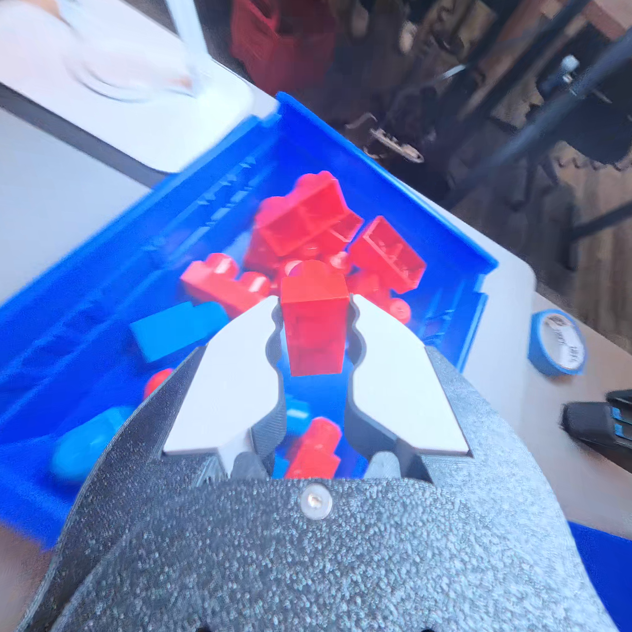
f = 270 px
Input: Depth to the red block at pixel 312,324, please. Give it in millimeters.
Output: 131 mm.
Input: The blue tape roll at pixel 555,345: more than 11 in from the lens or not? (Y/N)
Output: Y
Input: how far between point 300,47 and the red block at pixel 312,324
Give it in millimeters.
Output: About 1571 mm apart.
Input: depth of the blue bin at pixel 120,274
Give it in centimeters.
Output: It's roughly 15.3 cm from the lens.
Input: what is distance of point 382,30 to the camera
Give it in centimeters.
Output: Looks like 174.9 cm.
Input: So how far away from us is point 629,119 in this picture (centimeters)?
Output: It's about 126.8 cm away.
